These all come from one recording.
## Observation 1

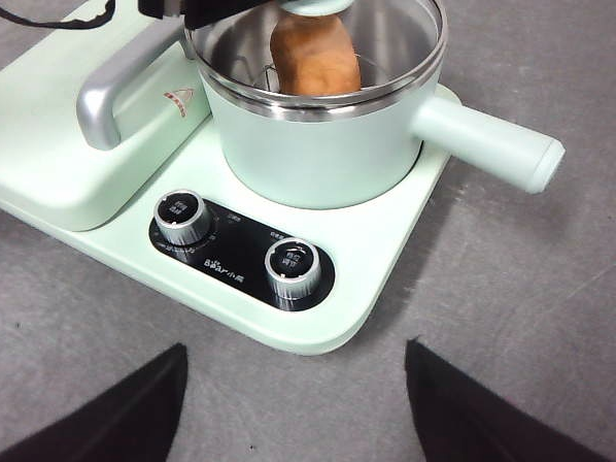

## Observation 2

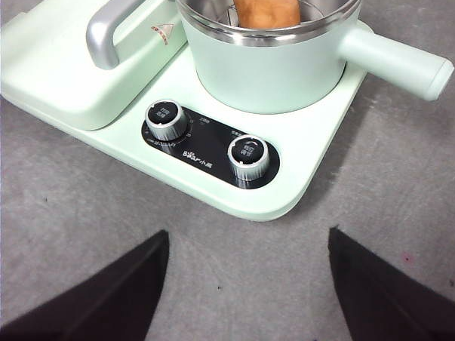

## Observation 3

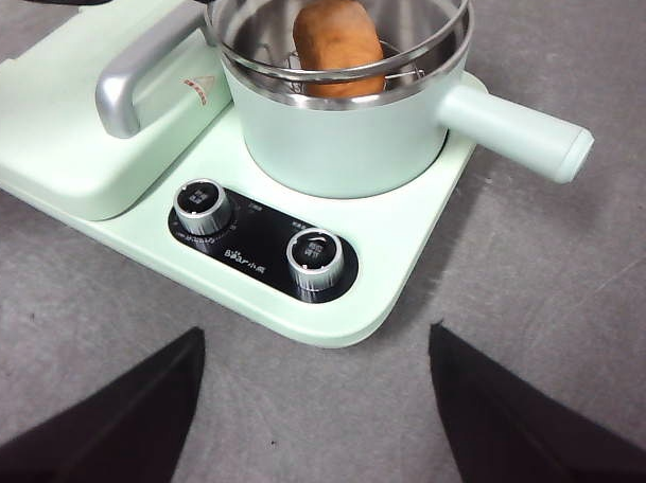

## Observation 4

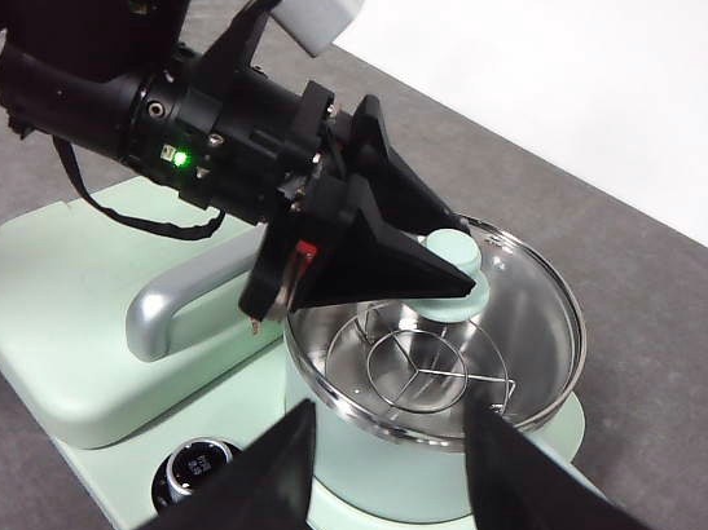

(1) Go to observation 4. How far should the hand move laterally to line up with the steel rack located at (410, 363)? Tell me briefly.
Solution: Probably 0.5 inches right.
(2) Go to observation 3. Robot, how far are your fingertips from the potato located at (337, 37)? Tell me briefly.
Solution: Distance is 8.8 inches.
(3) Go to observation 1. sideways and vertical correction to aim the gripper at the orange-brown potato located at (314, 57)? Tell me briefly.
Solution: Translate 0.5 inches right and 3.0 inches up.
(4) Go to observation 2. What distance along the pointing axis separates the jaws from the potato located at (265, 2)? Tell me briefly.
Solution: Estimated 7.8 inches.
